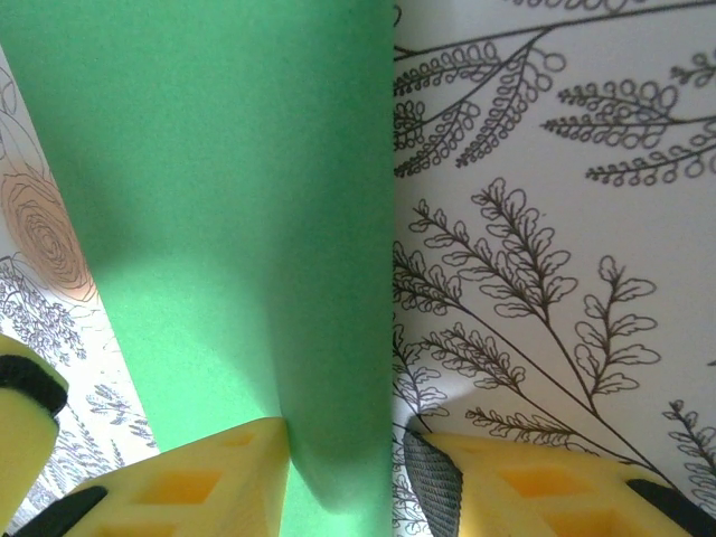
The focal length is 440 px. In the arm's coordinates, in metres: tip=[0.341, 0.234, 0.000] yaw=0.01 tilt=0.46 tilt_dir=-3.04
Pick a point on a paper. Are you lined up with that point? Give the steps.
Paper: at (555, 120)
Going straight down, the gripper lands at: (366, 434)
Error right in the picture ≈ 0.027 m
Error up in the picture ≈ 0.066 m
Picture right, in the arm's axes = (cos(yaw), sin(yaw)) = (cos(0.01), sin(0.01)) = (1.000, 0.010)
Picture up, in the arm's axes = (-sin(yaw), cos(yaw)) = (-0.010, 1.000)
Move = error right × picture right + error up × picture up = 0.027 × (1.000, 0.010) + 0.066 × (-0.010, 1.000) = (0.026, 0.066) m
New position = tip + move = (0.341, 0.234) + (0.026, 0.066) = (0.367, 0.300) m
Distance to move = √(0.026² + 0.066²) = 0.071 m
Lined up (within 0.02 m)? 0.071 ≥ 0.02, so no
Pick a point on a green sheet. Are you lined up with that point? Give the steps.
Green sheet: at (215, 133)
Going straight down, the gripper lands at: (366, 434)
Error right in the picture ≈ -0.028 m
Error up in the picture ≈ 0.061 m
Picture right, in the arm's axes = (cos(yaw), sin(yaw)) = (cos(0.01), sin(0.01)) = (1.000, 0.010)
Picture up, in the arm's axes = (-sin(yaw), cos(yaw)) = (-0.010, 1.000)
Move = error right × picture right + error up × picture up = -0.028 × (1.000, 0.010) + 0.061 × (-0.010, 1.000) = (-0.029, 0.061) m
New position = tip + move = (0.341, 0.234) + (-0.029, 0.061) = (0.312, 0.295) m
Distance to move = √((-0.029)² + 0.061²) = 0.068 m
Lined up (within 0.02 m)? 0.068 ≥ 0.02, so no
